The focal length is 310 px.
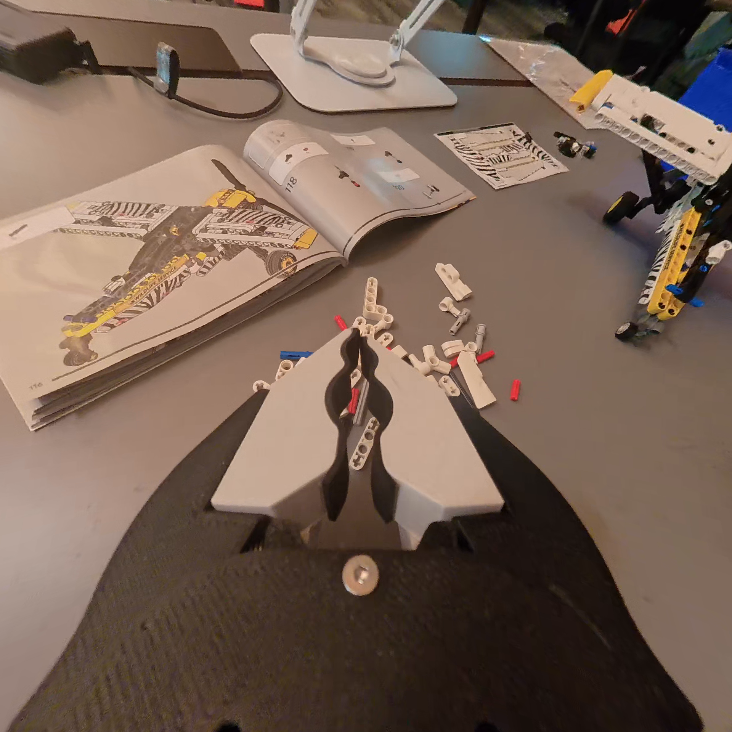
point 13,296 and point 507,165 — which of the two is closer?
point 13,296

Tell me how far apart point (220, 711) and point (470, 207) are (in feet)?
1.145

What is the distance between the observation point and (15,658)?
10.8 cm

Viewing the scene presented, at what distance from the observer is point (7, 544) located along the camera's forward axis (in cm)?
12.1

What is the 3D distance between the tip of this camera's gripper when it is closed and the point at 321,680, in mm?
126

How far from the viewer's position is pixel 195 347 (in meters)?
0.175

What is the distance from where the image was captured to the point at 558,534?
6.0 cm

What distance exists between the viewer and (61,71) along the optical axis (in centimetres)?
26.2

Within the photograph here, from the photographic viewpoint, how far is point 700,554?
0.592 ft

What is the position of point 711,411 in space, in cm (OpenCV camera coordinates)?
(26.7, 3.5, 23.7)

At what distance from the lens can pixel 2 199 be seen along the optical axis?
0.192 m

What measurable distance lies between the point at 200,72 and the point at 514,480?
454 mm

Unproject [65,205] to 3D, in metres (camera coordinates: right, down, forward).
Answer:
(-0.182, -0.097, 0.186)

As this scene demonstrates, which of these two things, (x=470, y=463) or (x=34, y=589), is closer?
(x=470, y=463)

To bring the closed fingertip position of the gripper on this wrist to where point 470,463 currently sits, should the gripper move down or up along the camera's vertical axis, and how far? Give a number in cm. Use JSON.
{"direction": "down", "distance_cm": 3.8}

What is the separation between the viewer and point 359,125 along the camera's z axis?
12.83 inches

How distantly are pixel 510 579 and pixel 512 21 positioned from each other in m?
4.775

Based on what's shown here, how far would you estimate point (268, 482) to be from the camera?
0.069m

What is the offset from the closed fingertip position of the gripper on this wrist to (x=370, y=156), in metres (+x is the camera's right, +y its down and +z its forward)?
(0.004, -0.182, 0.137)

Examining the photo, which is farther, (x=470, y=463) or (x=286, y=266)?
(x=286, y=266)

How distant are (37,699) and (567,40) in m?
2.813

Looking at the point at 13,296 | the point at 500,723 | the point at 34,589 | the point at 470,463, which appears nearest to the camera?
the point at 500,723

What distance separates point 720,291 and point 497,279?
10.57 inches

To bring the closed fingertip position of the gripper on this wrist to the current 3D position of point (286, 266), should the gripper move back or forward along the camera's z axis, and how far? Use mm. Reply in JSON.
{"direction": "forward", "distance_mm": 39}

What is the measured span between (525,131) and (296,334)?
17.47 inches

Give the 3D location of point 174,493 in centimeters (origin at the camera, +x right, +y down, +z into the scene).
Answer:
(-4.2, 2.7, 6.6)

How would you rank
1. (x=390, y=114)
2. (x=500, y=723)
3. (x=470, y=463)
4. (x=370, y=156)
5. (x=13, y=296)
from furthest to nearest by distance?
(x=390, y=114) → (x=370, y=156) → (x=13, y=296) → (x=470, y=463) → (x=500, y=723)
